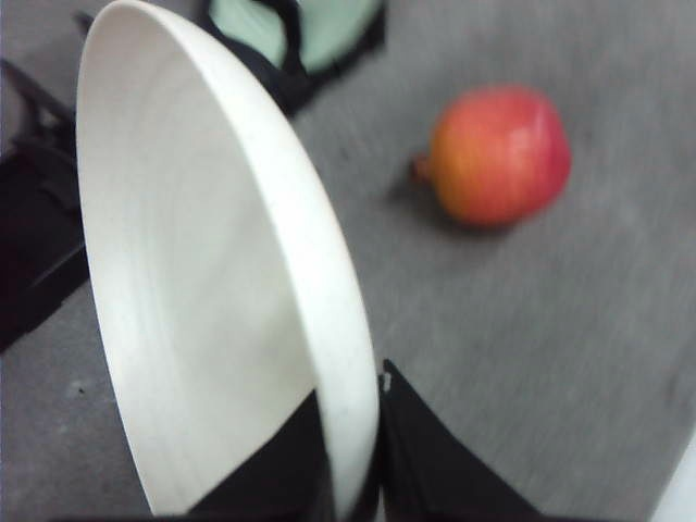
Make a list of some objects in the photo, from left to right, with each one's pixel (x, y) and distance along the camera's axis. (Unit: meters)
black plastic part: [42, 258], 0.289 m
black plastic part: [291, 87], 0.353 m
red pomegranate: [498, 156], 0.258 m

